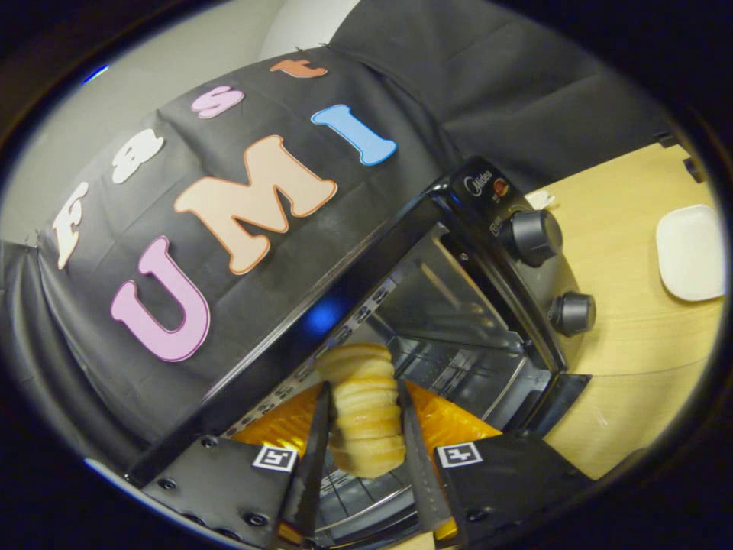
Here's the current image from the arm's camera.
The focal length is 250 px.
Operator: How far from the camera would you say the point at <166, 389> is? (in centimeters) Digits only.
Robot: 43.0
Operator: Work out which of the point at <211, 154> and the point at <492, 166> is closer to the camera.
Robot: point at <492, 166>
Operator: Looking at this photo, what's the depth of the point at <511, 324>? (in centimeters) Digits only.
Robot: 14.0
